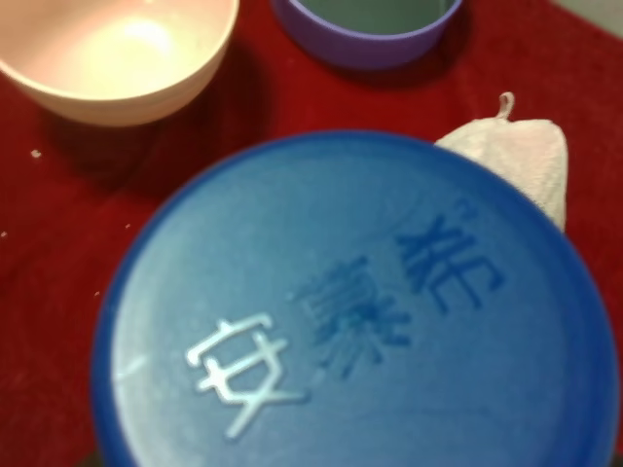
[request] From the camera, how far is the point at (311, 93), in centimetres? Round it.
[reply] 41 cm
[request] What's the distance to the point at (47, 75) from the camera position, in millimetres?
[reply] 366 mm
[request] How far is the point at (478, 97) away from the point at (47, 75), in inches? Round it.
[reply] 11 in
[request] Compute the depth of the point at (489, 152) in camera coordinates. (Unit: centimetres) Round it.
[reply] 31 cm
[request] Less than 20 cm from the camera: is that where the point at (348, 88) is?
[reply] nope
